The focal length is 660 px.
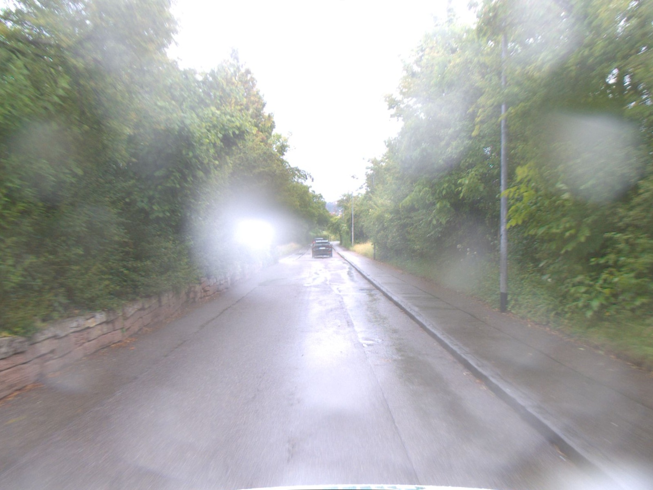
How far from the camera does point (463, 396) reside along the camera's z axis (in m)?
6.70

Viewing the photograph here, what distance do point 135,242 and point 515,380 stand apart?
22.7 feet

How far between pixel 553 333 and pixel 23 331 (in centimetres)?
706

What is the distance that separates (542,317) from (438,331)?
1744mm

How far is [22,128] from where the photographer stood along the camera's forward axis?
6676mm

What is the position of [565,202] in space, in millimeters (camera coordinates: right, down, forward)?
(3391, -575, 9280)

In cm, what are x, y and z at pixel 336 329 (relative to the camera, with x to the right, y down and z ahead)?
(18, 145, 1191)

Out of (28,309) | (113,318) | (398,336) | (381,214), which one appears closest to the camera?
(28,309)

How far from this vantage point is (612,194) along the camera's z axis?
8.46m

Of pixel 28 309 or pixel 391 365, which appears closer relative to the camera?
pixel 28 309

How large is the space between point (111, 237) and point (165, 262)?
2168 mm

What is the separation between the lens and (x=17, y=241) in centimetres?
696

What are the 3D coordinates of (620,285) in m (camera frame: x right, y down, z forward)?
(3.71, 0.49, 8.24)

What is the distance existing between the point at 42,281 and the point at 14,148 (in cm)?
167

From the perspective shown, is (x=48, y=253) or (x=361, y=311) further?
(x=361, y=311)

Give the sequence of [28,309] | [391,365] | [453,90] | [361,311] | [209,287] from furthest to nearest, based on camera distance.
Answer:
[209,287]
[453,90]
[361,311]
[391,365]
[28,309]

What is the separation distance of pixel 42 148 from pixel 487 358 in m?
5.59

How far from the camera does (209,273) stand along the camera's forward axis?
1717cm

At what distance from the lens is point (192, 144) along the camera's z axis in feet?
34.8

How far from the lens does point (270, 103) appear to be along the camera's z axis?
30.9 meters

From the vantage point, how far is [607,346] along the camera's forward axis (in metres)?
8.12

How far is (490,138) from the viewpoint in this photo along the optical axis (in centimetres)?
1387

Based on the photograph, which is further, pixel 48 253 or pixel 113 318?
pixel 113 318
